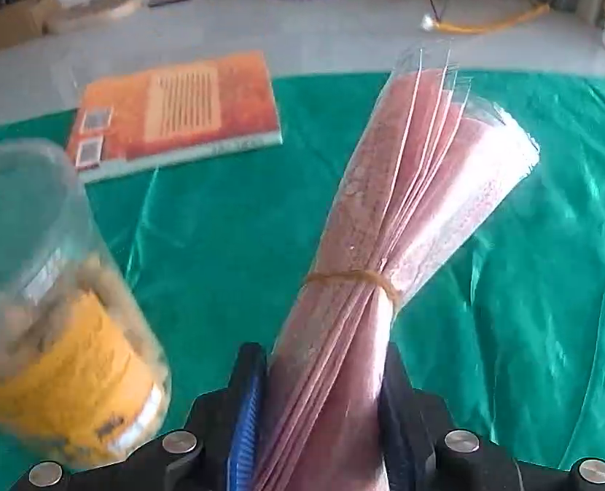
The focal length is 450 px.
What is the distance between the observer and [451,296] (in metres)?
0.321

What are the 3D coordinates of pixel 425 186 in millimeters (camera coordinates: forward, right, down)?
(111, 31, -15)

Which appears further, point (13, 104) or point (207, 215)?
point (13, 104)

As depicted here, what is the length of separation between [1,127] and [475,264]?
662 mm

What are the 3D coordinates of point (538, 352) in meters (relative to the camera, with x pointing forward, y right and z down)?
(0.284, 0.167, 0.076)

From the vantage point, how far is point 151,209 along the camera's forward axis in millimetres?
409

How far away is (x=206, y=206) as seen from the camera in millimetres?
404

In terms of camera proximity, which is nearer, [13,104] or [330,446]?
[330,446]

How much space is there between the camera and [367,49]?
176.8 cm

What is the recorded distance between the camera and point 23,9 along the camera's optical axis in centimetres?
224.6

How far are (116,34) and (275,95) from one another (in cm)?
219.2

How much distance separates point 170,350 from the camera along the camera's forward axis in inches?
12.23

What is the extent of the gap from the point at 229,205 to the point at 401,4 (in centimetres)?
217.6

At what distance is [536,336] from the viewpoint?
0.292 meters

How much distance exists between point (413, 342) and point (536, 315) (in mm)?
99

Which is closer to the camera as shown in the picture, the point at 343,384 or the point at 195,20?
the point at 343,384

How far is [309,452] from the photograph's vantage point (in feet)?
0.299

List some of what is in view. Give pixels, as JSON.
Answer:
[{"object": "rubber band", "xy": [359, 275]}]
